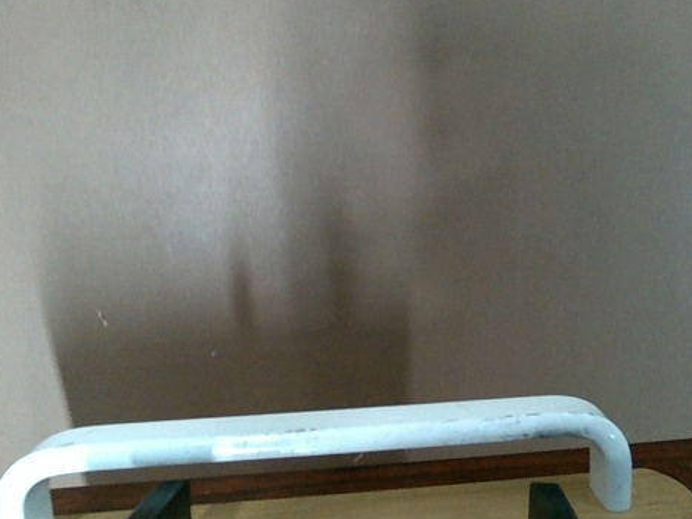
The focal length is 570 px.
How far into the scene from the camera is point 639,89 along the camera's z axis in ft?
0.86

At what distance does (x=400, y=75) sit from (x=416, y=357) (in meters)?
0.14

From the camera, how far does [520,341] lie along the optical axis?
291 millimetres

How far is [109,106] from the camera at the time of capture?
265 mm

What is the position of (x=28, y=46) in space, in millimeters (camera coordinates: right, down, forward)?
(-135, -91, 260)

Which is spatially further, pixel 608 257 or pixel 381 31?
pixel 608 257

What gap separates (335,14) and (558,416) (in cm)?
19.3

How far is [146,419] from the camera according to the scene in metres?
0.30

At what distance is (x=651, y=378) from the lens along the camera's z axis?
0.30 meters

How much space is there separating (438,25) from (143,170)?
149 millimetres

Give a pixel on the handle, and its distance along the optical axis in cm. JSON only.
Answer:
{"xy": [317, 431], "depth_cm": 15.3}

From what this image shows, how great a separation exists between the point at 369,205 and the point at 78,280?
5.67 inches

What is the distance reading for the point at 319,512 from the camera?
0.17m

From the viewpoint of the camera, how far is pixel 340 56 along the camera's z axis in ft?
0.85

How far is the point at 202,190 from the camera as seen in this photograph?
0.898 feet

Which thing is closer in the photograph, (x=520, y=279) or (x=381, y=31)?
(x=381, y=31)

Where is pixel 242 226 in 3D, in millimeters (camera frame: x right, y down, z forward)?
(-48, -16, 278)

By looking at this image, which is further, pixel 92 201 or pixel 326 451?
pixel 92 201
